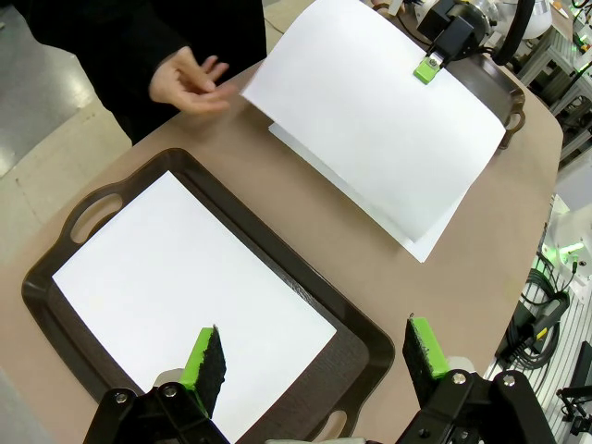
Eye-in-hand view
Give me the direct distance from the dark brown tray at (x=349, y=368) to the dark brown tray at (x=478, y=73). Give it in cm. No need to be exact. 71
